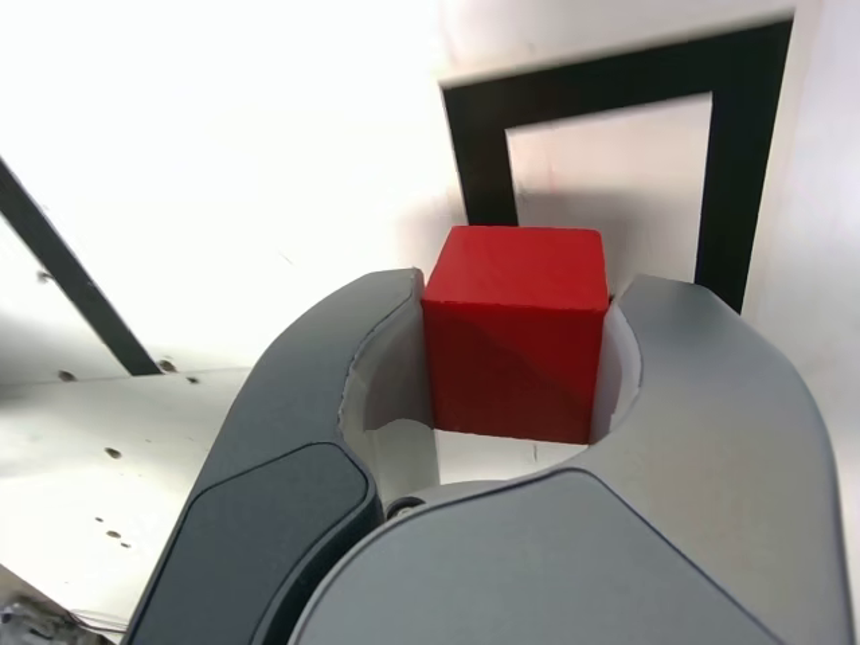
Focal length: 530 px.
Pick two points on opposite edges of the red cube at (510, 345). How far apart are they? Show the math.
Physical span ≈ 5.3 cm
Opposite edges: (502, 436), (522, 227)
Span in the image = sqrt((522 - 502)^2 + (436 - 227)^2) = 210 px
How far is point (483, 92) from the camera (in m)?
0.162
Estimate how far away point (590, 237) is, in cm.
13.0
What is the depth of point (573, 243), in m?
0.127
